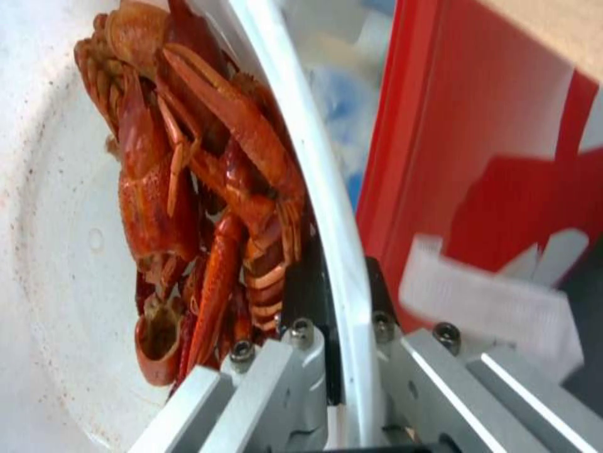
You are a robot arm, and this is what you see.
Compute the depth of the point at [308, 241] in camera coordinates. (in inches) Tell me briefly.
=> The point at [308, 241] is at a depth of 4.8 in.
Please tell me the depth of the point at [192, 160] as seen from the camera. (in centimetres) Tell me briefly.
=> The distance between the lens and the point at [192, 160] is 11.7 cm.
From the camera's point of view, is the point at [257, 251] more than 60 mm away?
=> Yes
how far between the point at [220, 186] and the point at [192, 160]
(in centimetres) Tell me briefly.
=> The distance separating the point at [220, 186] and the point at [192, 160] is roughly 1.3 cm.
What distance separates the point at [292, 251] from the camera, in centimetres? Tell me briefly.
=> The point at [292, 251] lies at roughly 11.6 cm from the camera.
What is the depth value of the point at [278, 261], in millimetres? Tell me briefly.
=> The distance between the lens and the point at [278, 261] is 123 mm.
